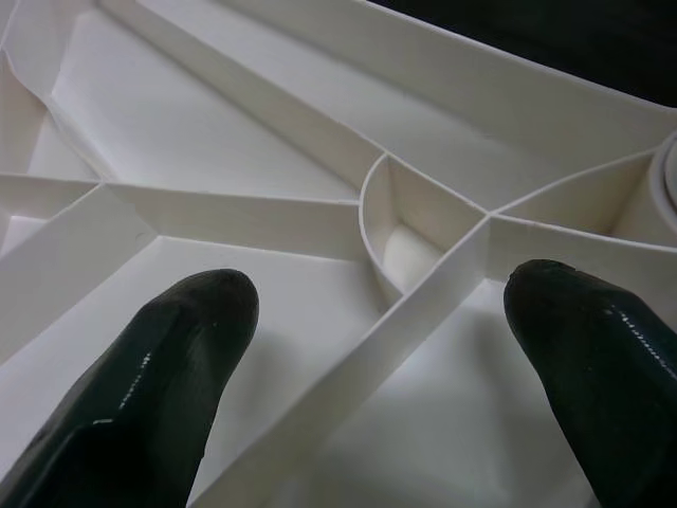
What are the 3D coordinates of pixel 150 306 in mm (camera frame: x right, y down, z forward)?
(-33, 9, 72)

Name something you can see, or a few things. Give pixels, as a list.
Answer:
- thin rib [349, 369]

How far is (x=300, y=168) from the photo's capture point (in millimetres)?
176

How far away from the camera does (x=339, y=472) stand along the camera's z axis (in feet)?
0.352

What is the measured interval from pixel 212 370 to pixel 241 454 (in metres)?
0.027

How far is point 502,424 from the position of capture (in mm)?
102

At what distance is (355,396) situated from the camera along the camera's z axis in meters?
0.110

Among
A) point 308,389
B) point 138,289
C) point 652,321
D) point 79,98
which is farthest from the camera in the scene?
point 79,98

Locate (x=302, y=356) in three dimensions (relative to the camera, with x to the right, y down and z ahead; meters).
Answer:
(-0.013, 0.030, 0.126)

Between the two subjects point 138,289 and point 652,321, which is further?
point 138,289

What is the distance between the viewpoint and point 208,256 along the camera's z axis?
165mm

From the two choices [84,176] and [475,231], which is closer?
[475,231]

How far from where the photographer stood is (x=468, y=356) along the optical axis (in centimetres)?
11.6

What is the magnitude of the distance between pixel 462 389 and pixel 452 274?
0.099 ft

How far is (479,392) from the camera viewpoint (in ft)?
0.360

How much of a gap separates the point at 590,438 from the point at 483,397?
1.61 inches

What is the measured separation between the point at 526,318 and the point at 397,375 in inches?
1.63

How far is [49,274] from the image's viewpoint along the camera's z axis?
0.155 metres
